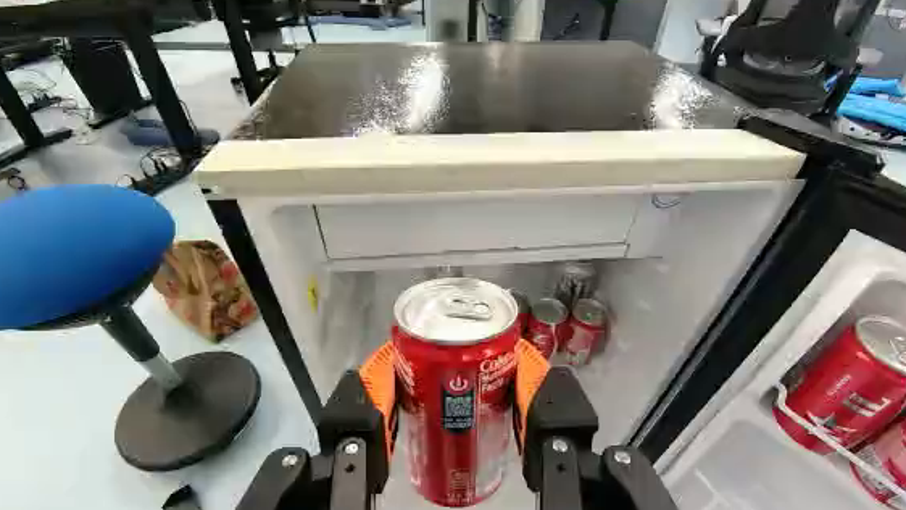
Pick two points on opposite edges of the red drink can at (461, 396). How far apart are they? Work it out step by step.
Real size ≈ 10.2 cm
Endpoints: (461, 278), (461, 505)
Apparent size = 505 − 278 = 227 px
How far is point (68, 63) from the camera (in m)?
2.312
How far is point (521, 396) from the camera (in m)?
0.150
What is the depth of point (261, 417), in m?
0.964
